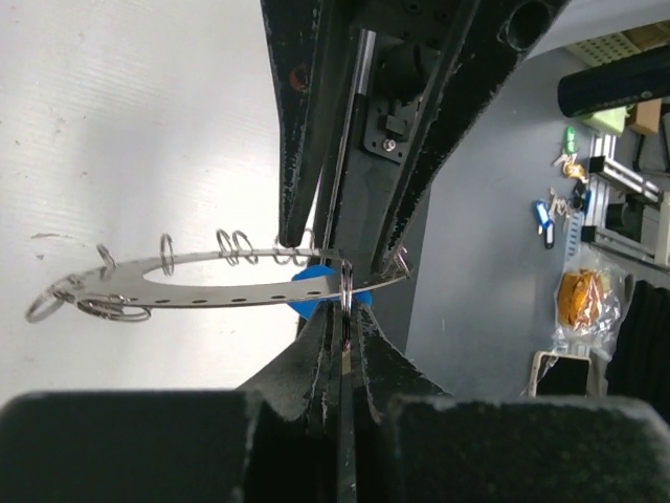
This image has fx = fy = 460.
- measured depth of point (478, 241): 63 cm
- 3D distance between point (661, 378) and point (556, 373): 39 cm
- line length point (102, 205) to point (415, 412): 40 cm
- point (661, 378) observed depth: 92 cm
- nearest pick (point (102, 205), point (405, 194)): point (405, 194)
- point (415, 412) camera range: 3 cm
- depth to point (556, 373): 72 cm
